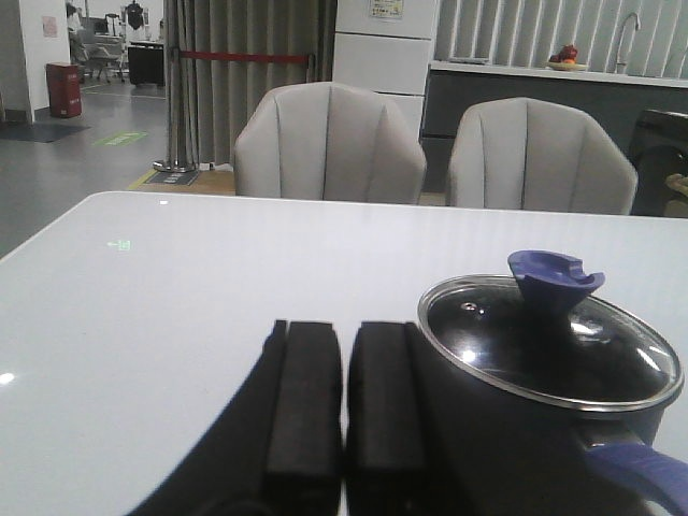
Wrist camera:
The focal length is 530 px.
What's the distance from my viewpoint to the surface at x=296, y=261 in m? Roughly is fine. 0.68 meters
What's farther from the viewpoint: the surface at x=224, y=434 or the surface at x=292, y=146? the surface at x=292, y=146
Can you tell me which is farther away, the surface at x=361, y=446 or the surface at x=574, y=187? the surface at x=574, y=187
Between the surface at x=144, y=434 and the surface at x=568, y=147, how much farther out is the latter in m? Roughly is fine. 1.02 meters
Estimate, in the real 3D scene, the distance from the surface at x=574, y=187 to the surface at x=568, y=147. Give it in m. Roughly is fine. 0.11 meters
